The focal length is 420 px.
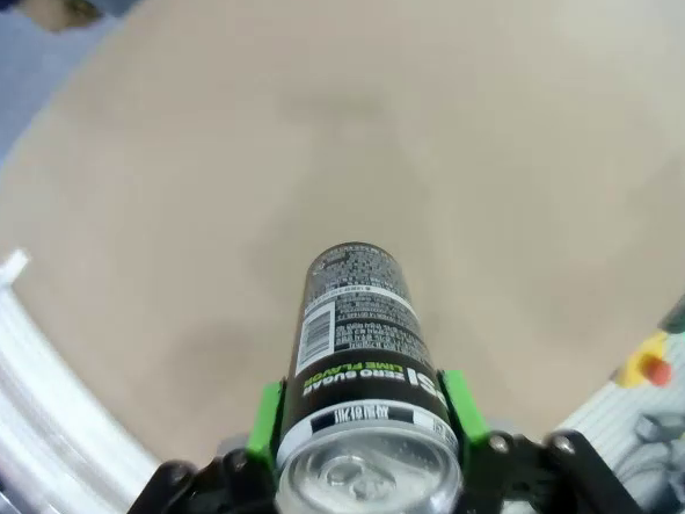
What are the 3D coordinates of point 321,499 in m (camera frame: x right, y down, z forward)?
(-0.007, 0.072, 0.110)

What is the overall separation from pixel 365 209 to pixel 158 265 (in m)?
0.186

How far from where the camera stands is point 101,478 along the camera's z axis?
1.236 ft

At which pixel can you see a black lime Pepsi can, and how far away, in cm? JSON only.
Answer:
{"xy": [364, 352], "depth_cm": 12.6}

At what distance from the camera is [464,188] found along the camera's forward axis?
34.6 centimetres

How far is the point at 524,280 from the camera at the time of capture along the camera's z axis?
36.2cm

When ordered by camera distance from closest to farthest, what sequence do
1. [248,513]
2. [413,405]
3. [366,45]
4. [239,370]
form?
[248,513]
[413,405]
[366,45]
[239,370]

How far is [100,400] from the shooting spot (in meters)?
0.363

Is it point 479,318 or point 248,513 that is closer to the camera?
point 248,513

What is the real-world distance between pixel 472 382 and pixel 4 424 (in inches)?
21.47

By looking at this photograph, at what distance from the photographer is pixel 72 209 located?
0.330 meters

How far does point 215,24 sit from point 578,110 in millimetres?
339

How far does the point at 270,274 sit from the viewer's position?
350 millimetres

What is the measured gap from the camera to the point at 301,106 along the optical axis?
329 millimetres

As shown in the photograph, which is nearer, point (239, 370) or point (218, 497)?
point (218, 497)

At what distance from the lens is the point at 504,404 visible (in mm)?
383

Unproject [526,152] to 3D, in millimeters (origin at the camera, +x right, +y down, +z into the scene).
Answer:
(164, -95, 344)

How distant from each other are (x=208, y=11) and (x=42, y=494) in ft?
1.941
